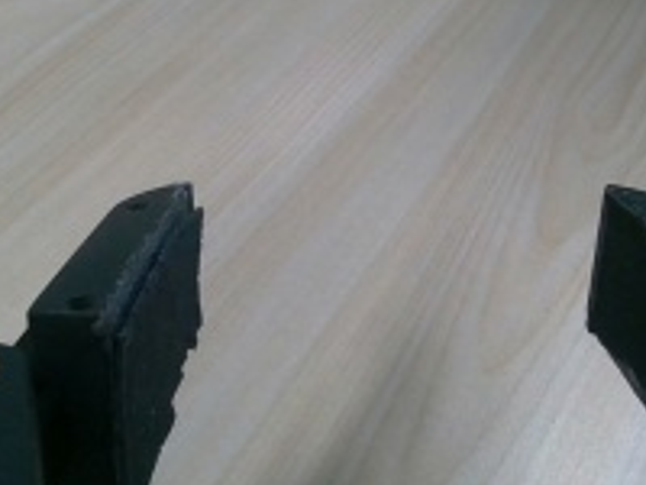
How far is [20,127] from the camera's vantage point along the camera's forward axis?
0.198 metres

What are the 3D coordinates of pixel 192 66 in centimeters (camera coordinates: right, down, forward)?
(-4.1, -5.5, 21.7)

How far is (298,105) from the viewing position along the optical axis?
0.698 feet

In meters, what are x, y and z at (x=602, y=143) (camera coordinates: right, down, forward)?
(0.088, -0.031, 0.216)

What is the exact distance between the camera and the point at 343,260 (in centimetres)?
18.5

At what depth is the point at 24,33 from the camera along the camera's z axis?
218 mm

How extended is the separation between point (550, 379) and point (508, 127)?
8.2 centimetres

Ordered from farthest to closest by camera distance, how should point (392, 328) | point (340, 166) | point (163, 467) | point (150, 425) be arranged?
point (340, 166) → point (392, 328) → point (163, 467) → point (150, 425)

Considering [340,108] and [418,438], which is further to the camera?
[340,108]

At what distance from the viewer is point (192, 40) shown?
0.733 feet

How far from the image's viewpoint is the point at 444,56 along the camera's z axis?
0.756ft

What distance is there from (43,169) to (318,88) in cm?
8.4

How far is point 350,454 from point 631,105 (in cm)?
15.0

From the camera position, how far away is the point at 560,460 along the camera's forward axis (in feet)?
0.531

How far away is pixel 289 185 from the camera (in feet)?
0.643

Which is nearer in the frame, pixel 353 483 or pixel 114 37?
pixel 353 483

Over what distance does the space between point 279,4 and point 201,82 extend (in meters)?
0.045

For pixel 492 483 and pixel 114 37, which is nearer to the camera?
pixel 492 483

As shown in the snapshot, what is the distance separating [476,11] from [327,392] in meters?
0.152

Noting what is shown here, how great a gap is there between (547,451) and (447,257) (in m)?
0.054

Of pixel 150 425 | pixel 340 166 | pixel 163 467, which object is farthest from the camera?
pixel 340 166

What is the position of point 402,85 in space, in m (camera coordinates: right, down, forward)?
(0.025, -0.050, 0.221)

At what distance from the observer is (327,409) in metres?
0.163
